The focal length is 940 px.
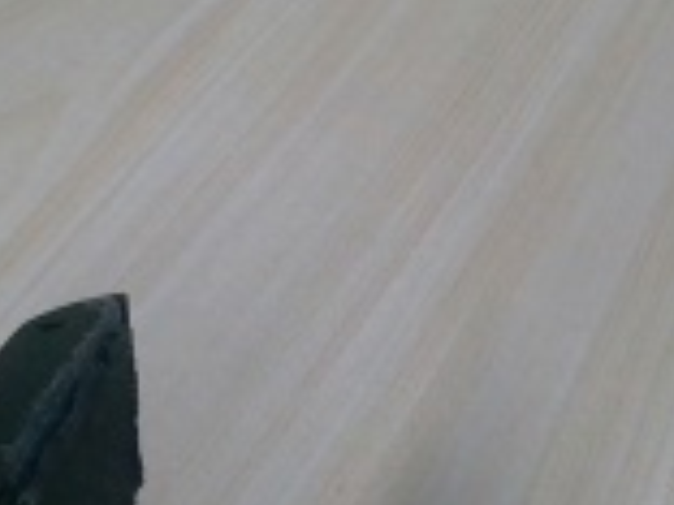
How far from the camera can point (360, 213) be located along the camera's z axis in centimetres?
20.5

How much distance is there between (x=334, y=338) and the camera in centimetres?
18.5

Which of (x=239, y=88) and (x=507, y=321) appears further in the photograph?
(x=239, y=88)

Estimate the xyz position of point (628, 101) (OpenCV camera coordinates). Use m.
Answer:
(0.072, -0.037, 0.234)

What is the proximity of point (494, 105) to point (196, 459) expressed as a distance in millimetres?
115

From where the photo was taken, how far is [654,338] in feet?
0.628

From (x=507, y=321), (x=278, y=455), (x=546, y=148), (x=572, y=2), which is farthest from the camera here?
(x=572, y=2)

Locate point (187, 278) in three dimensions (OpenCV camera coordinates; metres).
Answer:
(-0.030, 0.005, 0.190)

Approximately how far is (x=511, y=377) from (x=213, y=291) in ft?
0.202

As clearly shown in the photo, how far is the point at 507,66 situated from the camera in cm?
23.8

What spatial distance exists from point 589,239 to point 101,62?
0.397ft

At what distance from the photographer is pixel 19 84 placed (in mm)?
219

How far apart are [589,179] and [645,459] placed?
7.0 cm

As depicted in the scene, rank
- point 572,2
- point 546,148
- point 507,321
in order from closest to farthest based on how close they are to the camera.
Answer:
point 507,321 → point 546,148 → point 572,2

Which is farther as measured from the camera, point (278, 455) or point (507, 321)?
point (507, 321)

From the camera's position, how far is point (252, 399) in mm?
175

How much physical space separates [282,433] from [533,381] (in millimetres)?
50

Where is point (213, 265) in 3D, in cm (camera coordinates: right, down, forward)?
(-2.5, 0.3, 19.3)

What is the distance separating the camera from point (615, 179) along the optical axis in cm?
21.7

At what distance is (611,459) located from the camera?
173mm

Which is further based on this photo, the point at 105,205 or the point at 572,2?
the point at 572,2

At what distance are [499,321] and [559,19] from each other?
100 mm

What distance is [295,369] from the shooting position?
0.589 ft
